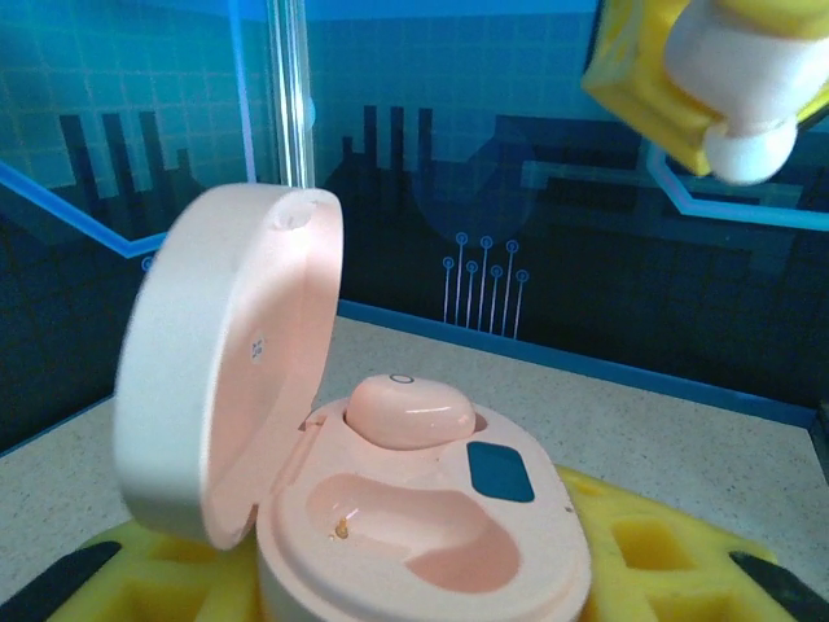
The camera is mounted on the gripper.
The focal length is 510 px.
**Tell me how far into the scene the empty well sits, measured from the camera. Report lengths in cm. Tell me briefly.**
Roughly 6.2 centimeters from the viewpoint.

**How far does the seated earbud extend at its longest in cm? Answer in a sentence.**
That's around 2.0 centimeters.

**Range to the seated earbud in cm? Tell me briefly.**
7.7 centimeters, roughly.

